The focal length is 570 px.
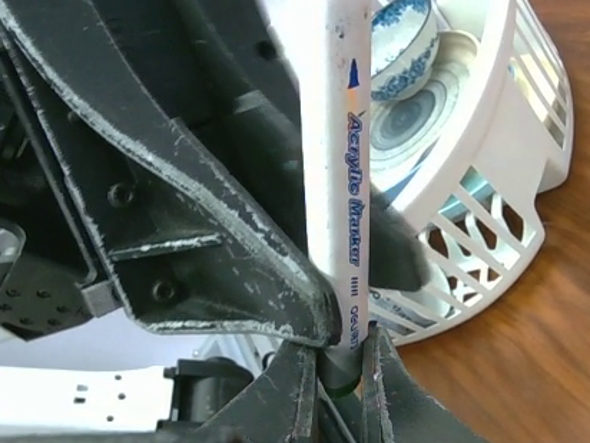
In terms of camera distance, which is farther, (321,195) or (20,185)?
(20,185)

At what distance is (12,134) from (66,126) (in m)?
0.095

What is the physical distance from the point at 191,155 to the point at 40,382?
368mm

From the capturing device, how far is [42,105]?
15.1cm

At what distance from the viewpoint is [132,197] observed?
155 mm

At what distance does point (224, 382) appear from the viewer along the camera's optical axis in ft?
1.478

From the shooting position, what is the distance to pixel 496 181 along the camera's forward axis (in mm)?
366

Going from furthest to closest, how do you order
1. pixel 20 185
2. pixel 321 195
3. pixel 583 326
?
pixel 583 326 > pixel 20 185 > pixel 321 195

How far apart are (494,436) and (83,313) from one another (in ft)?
0.936

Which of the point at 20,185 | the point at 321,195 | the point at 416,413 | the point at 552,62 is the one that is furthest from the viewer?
the point at 552,62

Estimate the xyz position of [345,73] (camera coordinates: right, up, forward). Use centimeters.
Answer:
(0.8, 2.4, 9.4)

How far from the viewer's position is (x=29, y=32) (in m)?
0.144

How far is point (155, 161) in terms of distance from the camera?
0.132 m

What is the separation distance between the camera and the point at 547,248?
42.2 cm

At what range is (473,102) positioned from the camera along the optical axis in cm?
32.5

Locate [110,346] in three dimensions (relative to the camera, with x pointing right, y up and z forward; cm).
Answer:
(-23.7, -16.2, 74.1)

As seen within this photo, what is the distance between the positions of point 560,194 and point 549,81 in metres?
0.088

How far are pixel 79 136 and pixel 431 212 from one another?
9.26 inches

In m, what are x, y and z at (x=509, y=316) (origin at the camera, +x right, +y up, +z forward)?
(0.166, -0.073, 0.420)

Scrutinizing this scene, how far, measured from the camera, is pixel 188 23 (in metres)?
0.165

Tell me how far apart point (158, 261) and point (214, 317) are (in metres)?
0.026

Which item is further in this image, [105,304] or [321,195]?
[105,304]

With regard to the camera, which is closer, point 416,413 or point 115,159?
point 416,413
